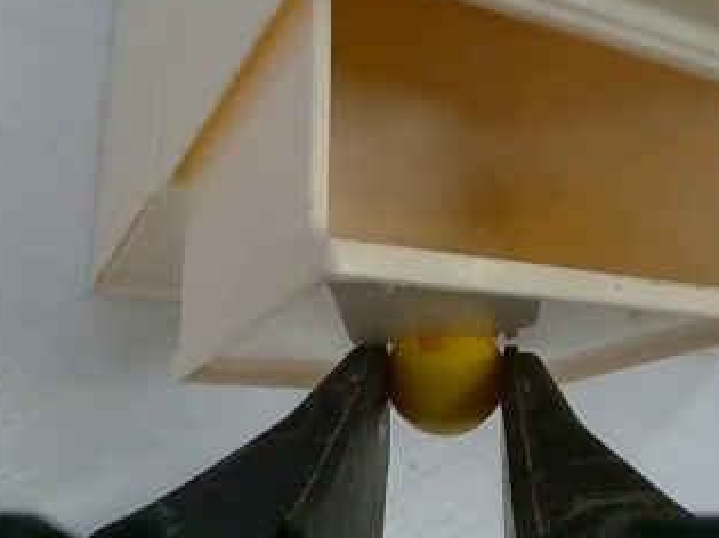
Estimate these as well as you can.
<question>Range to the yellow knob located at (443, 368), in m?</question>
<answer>The depth is 0.135 m.</answer>
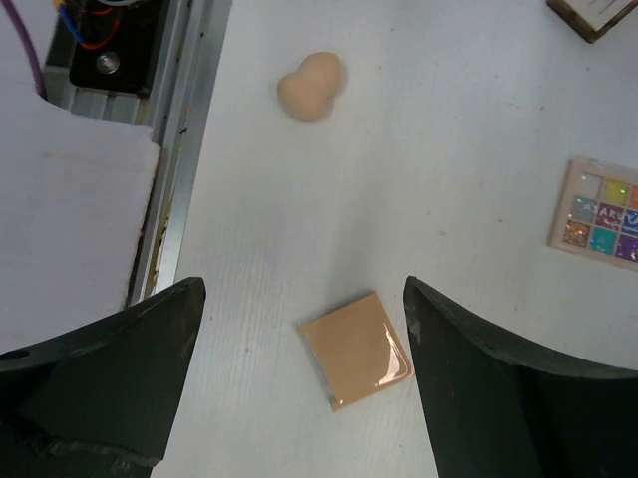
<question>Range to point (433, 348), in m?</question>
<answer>The depth is 0.114 m.</answer>
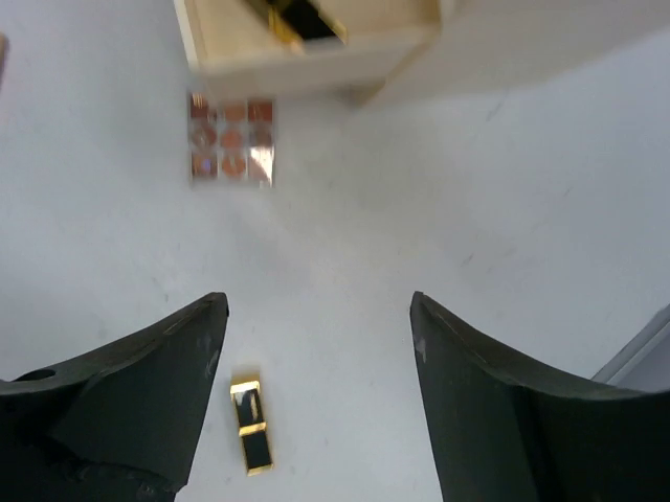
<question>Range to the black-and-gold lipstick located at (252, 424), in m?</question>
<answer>The depth is 0.334 m.</answer>
